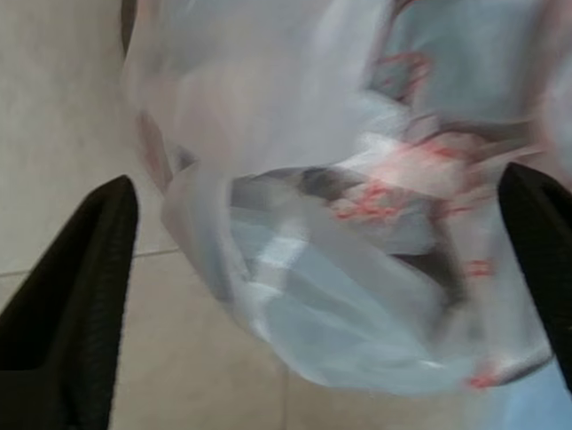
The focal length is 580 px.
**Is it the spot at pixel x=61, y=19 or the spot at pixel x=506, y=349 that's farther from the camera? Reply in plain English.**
It would be the spot at pixel x=61, y=19.

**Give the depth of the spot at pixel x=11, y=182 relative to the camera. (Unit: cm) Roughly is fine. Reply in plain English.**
Somewhere near 40 cm.

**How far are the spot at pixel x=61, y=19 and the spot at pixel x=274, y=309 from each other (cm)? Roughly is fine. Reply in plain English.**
About 30 cm, straight-line.

